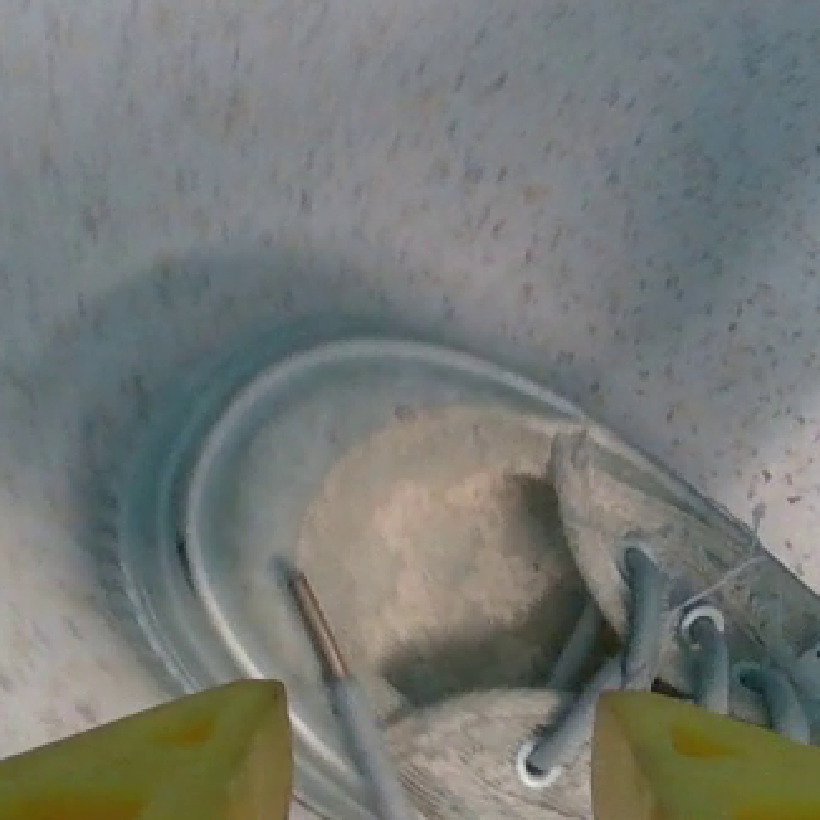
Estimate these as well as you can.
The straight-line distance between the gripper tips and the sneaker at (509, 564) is 10cm.
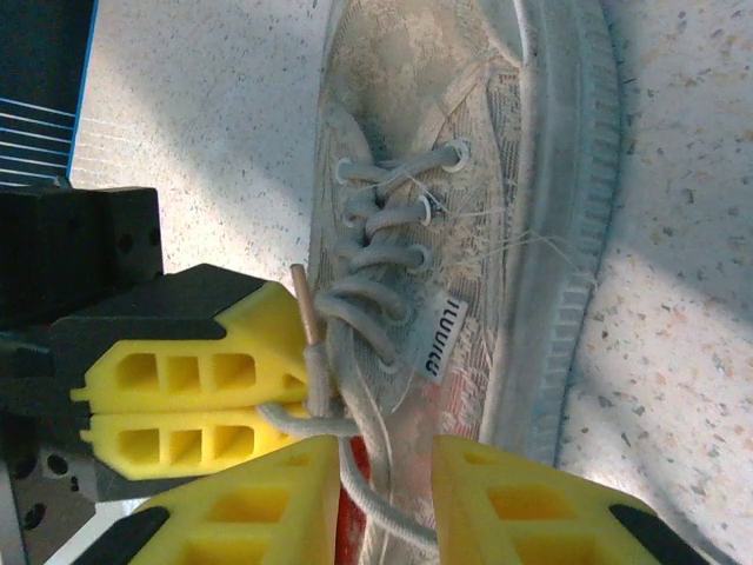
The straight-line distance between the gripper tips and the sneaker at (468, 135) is 8cm.
